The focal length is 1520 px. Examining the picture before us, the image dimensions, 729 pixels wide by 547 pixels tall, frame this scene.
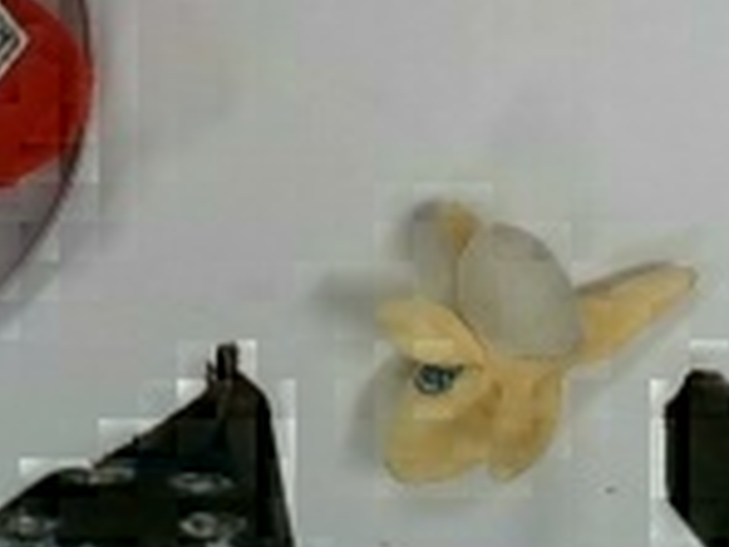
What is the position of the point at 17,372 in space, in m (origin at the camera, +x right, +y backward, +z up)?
(-0.131, -0.568, -0.038)

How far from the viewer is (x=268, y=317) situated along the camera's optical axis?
22.80 inches

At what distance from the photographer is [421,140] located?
0.582 meters

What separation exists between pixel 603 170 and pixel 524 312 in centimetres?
6.6

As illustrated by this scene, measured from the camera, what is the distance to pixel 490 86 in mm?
584

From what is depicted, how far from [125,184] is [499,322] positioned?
0.487 ft

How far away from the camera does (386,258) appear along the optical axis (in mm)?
583

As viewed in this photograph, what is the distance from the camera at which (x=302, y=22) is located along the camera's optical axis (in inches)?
22.55

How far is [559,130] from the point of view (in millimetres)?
588

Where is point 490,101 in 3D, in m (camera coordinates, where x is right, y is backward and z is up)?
(0.048, -0.584, 0.066)

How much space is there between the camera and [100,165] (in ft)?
1.859

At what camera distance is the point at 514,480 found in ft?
1.950

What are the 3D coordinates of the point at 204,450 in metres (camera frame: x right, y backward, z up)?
(-0.015, -0.140, -0.016)

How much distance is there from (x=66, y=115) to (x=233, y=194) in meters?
0.079

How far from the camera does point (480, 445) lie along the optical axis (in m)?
0.590
